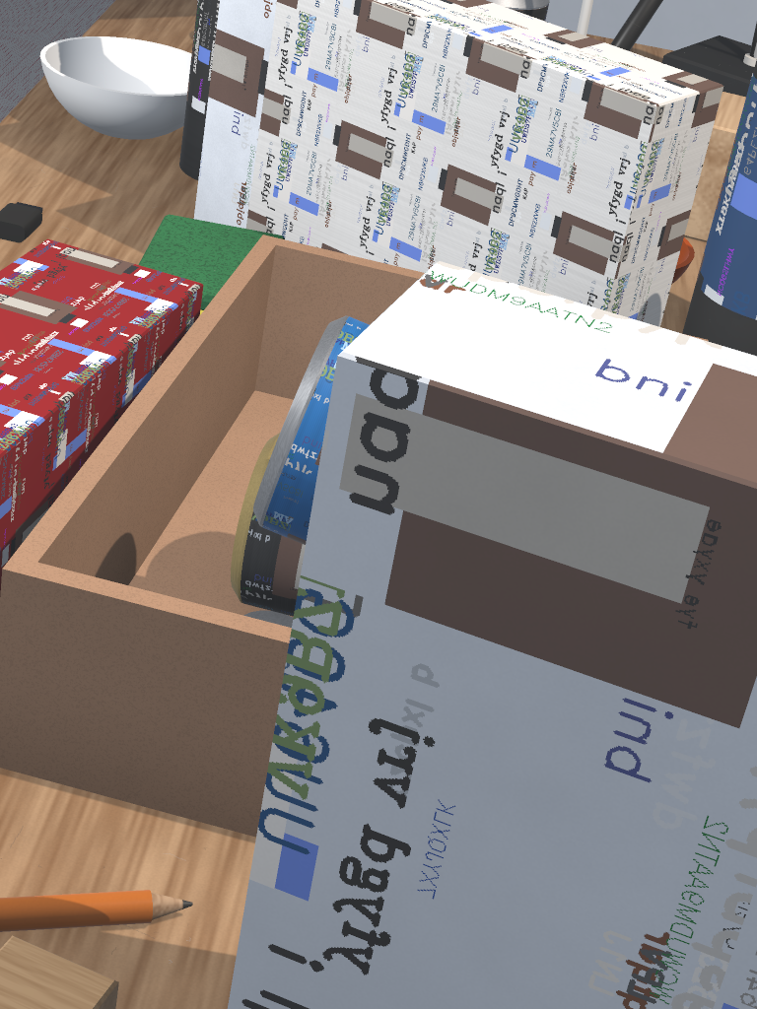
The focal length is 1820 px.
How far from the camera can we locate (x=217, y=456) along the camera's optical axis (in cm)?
77.3

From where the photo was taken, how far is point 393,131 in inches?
33.29

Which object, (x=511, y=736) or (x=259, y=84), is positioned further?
(x=259, y=84)

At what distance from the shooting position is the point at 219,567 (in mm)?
699

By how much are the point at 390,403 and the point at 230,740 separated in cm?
21.8

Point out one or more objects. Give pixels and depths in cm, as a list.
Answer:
- plug [19,221]: 93.8 cm
- box [480,147]: 81.9 cm

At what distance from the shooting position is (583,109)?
2.563ft

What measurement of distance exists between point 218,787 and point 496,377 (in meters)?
0.24

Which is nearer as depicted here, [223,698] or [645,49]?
[223,698]

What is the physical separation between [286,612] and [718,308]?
1.165 ft

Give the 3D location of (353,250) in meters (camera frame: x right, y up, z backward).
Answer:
(-0.012, 0.123, -0.883)

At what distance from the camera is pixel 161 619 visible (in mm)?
542

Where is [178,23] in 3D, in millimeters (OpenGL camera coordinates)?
(-145, 350, -1322)

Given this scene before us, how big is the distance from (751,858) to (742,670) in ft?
0.15

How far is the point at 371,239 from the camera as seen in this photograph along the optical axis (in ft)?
2.87

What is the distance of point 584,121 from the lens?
78.2 centimetres

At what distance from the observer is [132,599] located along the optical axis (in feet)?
1.78

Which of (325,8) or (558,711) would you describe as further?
(325,8)
